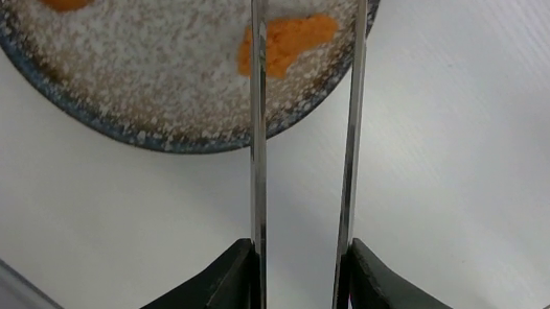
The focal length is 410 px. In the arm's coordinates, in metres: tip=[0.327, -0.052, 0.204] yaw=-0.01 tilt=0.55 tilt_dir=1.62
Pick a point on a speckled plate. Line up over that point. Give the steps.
Speckled plate: at (138, 65)
Spot straight below the gripper: (309, 145)
Offset right in the image ~ -0.126 m
Offset up in the image ~ 0.064 m
Image right, in the arm's axes = (cos(yaw), sin(yaw)) = (cos(-0.01), sin(-0.01)) = (1.000, -0.010)
Image up, in the arm's axes = (-sin(yaw), cos(yaw)) = (0.010, 1.000)
Move = offset right * image right + offset up * image up = -0.126 * (1.000, -0.010) + 0.064 * (0.010, 1.000) = (-0.125, 0.065) m
New position = tip + move = (0.327, -0.052) + (-0.125, 0.065) = (0.202, 0.013) m
Length of the move = sqrt((-0.125)**2 + 0.065**2) = 0.141 m
Lined up before moving (within 0.02 m)? 0.141 >= 0.02, so no
